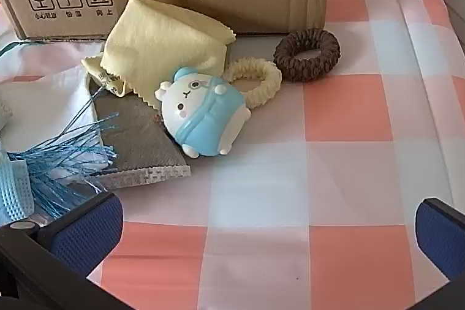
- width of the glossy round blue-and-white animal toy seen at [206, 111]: 4.6 centimetres
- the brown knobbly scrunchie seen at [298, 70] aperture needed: 4.7 centimetres
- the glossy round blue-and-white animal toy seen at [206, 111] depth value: 25.1 centimetres
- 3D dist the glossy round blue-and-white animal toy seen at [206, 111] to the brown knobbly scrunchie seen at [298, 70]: 8.2 centimetres
